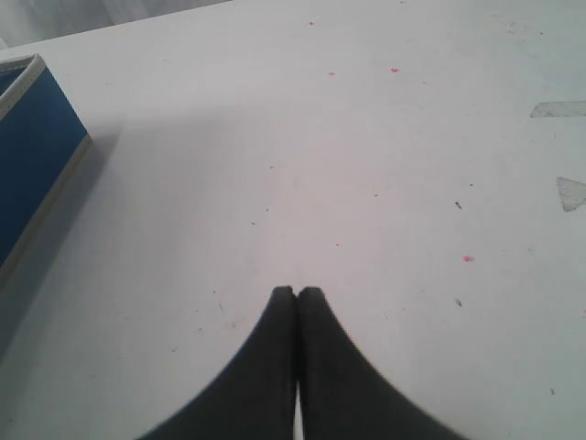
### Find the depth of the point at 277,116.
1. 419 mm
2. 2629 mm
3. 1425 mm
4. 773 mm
1

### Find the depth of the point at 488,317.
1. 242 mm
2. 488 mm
1

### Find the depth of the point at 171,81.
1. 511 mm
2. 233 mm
1

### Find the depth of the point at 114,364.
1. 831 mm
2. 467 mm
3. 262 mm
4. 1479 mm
3

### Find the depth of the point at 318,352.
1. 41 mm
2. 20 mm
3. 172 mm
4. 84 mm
4

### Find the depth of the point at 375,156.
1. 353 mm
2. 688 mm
1

